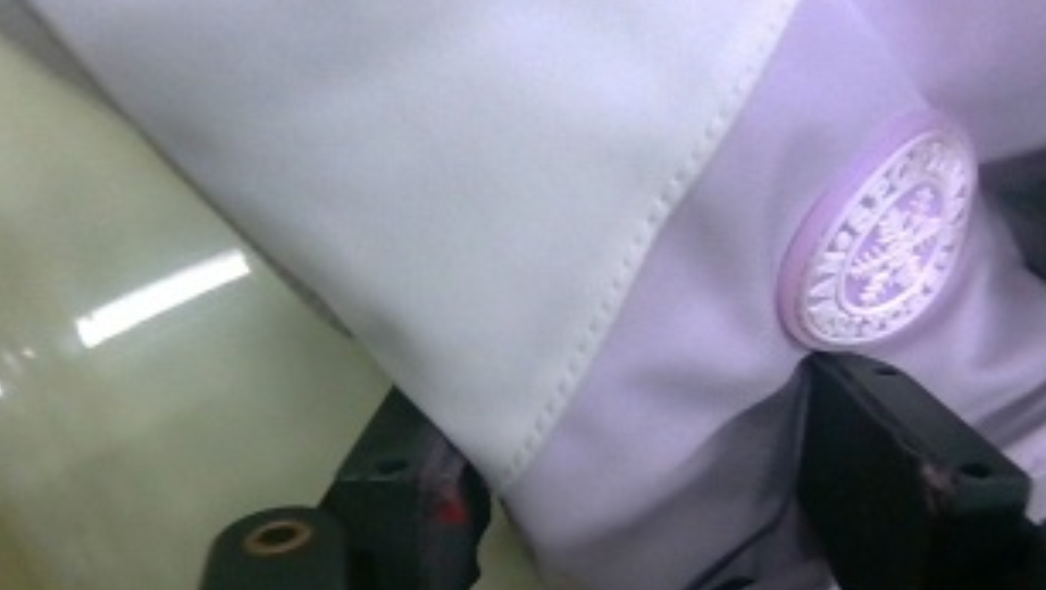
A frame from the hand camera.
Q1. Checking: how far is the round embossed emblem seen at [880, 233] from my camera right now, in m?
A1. 0.080 meters

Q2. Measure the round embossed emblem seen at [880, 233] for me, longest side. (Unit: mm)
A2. 28 millimeters

